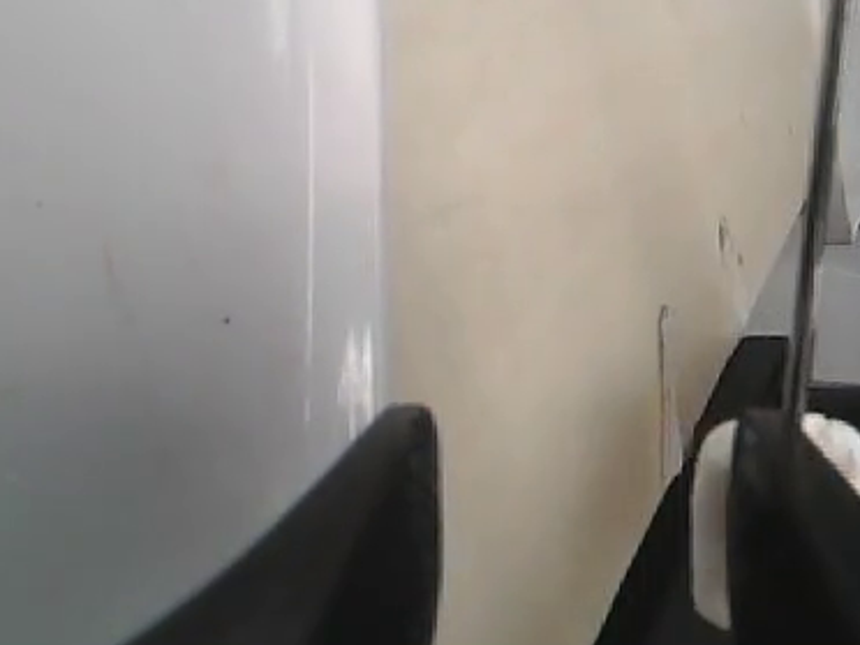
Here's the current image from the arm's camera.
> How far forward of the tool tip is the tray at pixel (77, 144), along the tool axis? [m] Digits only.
0.078
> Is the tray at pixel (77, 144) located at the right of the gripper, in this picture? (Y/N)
N
